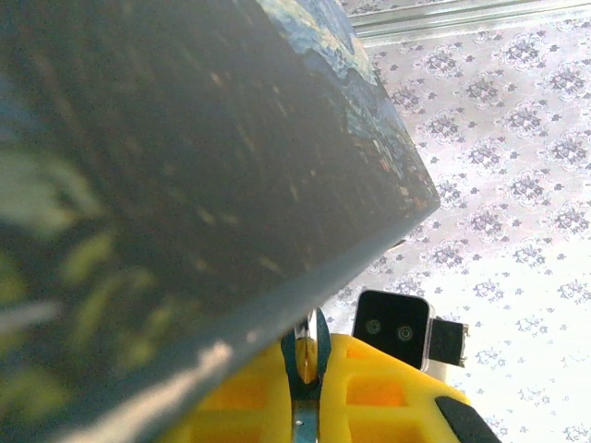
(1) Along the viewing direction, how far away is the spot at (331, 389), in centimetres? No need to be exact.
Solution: The depth is 7 centimetres.
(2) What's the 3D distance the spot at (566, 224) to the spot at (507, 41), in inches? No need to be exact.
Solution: Just about 13 inches.
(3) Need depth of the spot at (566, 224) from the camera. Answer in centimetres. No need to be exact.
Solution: 59 centimetres or so.
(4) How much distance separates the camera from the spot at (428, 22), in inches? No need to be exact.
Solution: Around 25 inches.
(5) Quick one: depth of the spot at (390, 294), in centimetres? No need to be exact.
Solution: Maybe 21 centimetres.
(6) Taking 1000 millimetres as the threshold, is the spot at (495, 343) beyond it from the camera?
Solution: Nope
